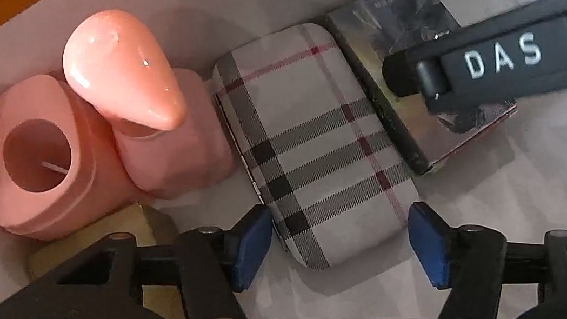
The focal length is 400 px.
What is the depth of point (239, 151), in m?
0.172
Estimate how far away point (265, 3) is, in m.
0.168
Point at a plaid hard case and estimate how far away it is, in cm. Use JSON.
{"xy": [334, 183], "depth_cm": 16.7}
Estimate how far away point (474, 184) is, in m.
0.194
